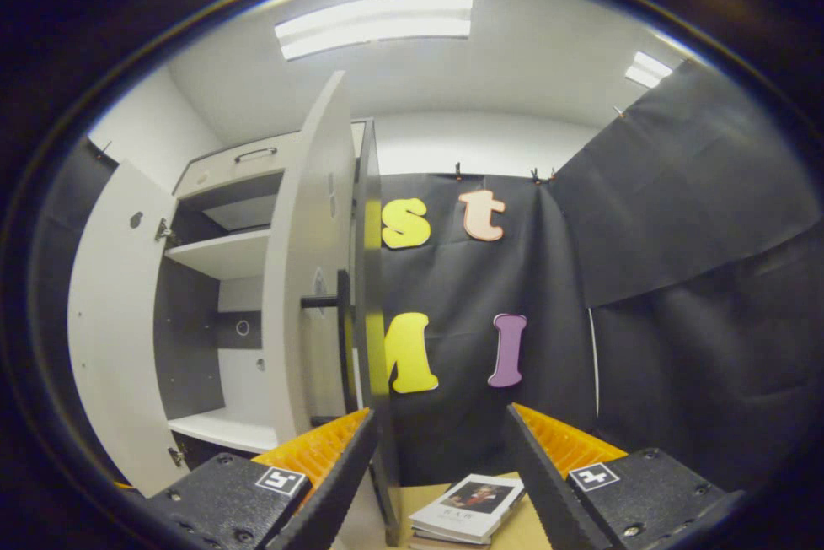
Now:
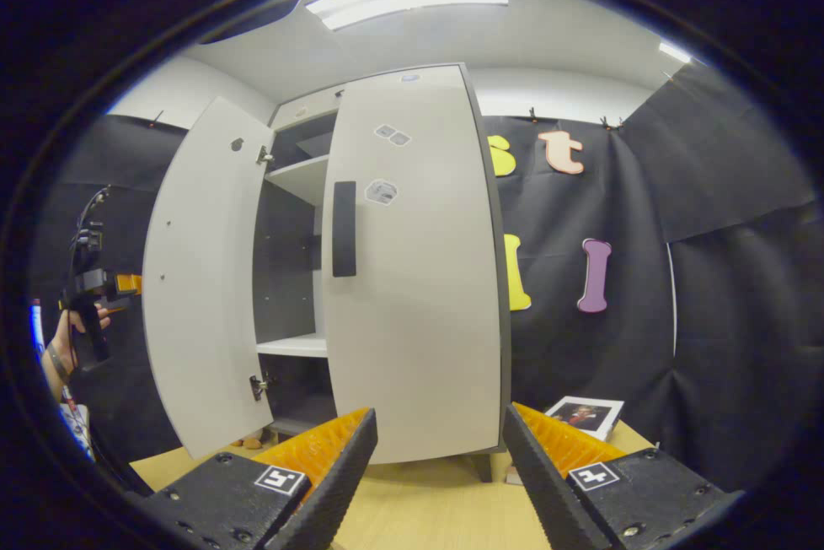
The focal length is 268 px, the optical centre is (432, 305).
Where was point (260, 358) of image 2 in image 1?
[172, 433]
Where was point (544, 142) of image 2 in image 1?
[464, 205]
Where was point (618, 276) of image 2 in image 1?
[534, 348]
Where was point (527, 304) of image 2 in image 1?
[433, 384]
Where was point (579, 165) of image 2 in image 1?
[498, 230]
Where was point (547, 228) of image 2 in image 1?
[458, 303]
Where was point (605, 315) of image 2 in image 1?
[518, 390]
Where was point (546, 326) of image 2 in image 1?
[454, 404]
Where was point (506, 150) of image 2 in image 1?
[422, 216]
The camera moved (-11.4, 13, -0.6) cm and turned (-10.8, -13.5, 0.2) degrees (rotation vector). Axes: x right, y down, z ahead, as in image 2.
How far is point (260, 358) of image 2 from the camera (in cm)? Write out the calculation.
Match in image 1: (172, 433)
Lens distortion: too large to triangulate
Depth by eye ≈ 49.3 cm
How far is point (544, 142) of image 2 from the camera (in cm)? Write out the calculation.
Match in image 1: (464, 205)
Lens distortion: too large to triangulate
Depth by eye ≈ 82.7 cm
